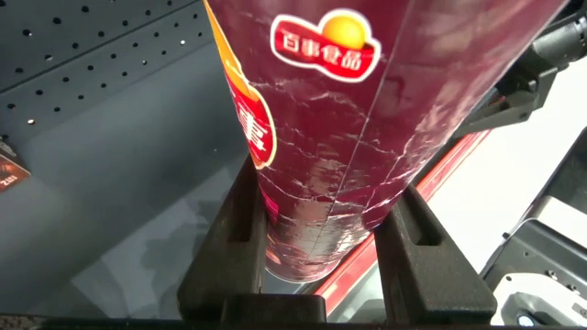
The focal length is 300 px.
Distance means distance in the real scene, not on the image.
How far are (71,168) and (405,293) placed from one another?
32.9 centimetres

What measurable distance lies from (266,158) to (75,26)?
308mm

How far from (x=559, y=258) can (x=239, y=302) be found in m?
0.505

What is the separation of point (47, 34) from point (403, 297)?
338 mm

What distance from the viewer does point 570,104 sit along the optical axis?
0.548 m

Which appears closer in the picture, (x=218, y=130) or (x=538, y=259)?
(x=218, y=130)

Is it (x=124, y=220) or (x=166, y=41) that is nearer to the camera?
(x=124, y=220)

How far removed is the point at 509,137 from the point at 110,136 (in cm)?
58.0

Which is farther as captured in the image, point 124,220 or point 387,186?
point 124,220

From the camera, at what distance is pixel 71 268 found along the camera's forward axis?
0.820 feet

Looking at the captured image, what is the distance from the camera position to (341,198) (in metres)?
0.068

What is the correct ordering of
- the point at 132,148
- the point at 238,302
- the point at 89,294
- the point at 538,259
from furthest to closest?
the point at 538,259, the point at 132,148, the point at 89,294, the point at 238,302

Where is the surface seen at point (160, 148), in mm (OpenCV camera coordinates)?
(-134, -17, 309)

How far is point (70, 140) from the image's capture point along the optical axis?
0.307 m

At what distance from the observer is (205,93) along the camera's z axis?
0.347 m

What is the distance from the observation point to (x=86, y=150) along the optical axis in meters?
0.303

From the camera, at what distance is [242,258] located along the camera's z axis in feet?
0.236

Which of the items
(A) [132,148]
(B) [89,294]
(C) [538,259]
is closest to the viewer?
(B) [89,294]

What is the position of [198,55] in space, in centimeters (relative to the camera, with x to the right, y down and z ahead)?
(-11.5, -13.6, 37.4)

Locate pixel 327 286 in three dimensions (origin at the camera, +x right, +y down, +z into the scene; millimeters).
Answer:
(29, 98, 246)

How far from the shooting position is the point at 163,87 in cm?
34.7

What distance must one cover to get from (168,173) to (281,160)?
26.3 cm

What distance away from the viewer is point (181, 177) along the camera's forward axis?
0.970 feet
